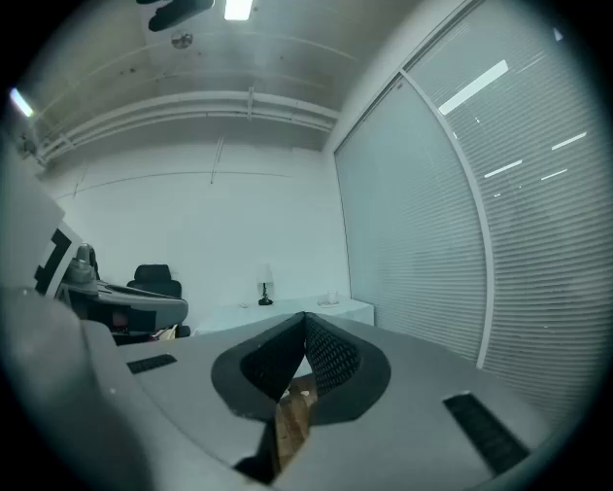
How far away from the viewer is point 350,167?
4.304 ft

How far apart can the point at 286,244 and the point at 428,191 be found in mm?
1270

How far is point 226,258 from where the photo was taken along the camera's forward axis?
1295mm

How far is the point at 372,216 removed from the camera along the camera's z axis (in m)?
1.085

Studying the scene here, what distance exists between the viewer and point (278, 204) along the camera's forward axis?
1.533 meters

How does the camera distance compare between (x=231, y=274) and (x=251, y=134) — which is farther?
(x=251, y=134)

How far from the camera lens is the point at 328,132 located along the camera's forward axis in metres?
1.623

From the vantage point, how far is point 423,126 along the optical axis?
591 mm

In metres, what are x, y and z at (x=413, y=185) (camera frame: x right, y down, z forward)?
(0.652, -0.366, 0.740)

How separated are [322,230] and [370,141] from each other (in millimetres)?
1020

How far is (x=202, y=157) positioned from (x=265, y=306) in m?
1.751

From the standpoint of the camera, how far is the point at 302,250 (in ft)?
5.089

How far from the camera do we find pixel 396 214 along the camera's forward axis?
2.870 feet

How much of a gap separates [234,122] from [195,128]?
520 millimetres

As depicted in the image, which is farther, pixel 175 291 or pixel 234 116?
pixel 234 116

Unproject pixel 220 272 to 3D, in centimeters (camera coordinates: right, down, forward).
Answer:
(-81.1, 25.7, 125.4)

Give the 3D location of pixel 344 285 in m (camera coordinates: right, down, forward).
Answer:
(0.376, 0.398, 1.409)

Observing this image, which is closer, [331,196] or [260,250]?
[260,250]

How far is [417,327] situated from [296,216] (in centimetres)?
143.2

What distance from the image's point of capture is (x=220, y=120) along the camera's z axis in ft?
4.677

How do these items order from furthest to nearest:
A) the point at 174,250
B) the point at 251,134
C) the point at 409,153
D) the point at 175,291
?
the point at 251,134, the point at 174,250, the point at 175,291, the point at 409,153

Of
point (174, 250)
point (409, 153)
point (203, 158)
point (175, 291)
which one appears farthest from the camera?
point (203, 158)

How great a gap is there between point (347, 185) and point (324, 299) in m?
1.144
